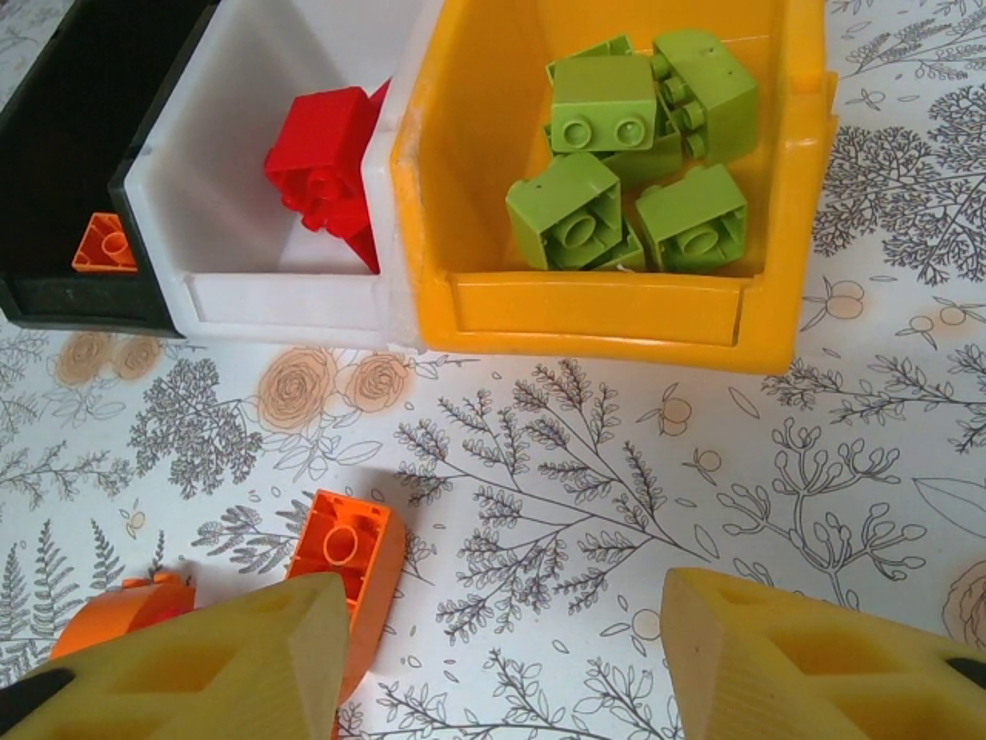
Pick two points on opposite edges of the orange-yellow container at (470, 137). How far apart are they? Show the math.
Real size ~ 11.9 cm
Edge pixels: (395, 185), (820, 185)
Size in pixels = 820 - 395 = 425 px
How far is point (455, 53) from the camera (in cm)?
20.2
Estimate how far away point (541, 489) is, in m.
0.210
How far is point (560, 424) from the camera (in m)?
0.218
